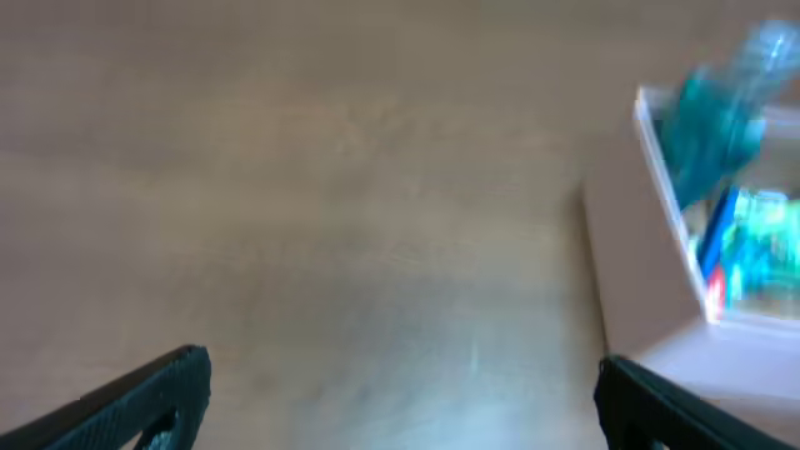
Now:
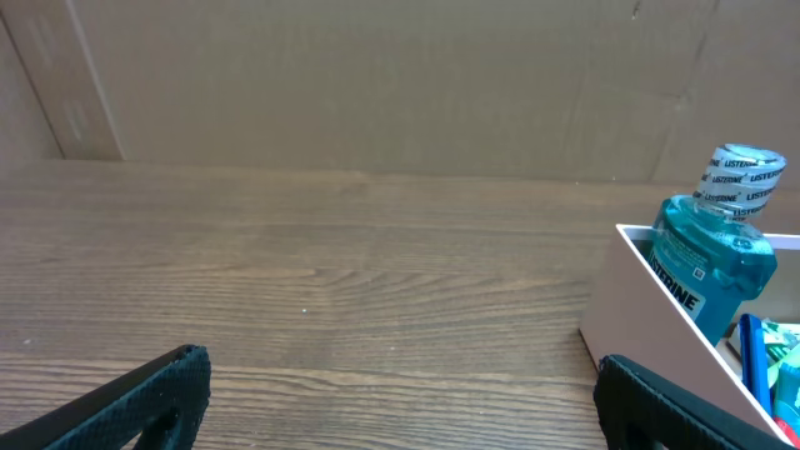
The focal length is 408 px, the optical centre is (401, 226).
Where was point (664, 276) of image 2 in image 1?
[665, 148]
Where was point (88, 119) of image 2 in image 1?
out of view
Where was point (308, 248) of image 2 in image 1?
[341, 88]
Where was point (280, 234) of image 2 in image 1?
[314, 71]
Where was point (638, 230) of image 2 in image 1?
[656, 97]
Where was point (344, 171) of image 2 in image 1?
[375, 2]
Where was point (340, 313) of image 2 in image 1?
[372, 152]
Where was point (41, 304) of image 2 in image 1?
[113, 128]
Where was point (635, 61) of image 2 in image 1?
out of view
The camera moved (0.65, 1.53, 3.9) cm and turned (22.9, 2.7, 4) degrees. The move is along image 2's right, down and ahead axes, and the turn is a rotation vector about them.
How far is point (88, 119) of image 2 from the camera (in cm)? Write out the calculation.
Same point in image 1: out of view, so can't triangulate
Depth by eye ≈ 58.0 cm
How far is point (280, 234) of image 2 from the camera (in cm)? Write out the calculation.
Same point in image 1: (314, 71)
Lens distortion: small
Corrected for the turn = (314, 71) rotated by (-22.9, -2.7, -4) degrees = (295, 247)
Shift in x = 295 − 280 = 15 px
Pixels from centre = 295 − 401 = -106 px
Depth = (focal length × move right − pixels from centre × move ahead) ÷ shift = (408 × 0.65 − (-106) × 3.9) ÷ 15 = (265.2 − (-413.4)) ÷ 15 = 678.6 ÷ 15 = 45.2 cm
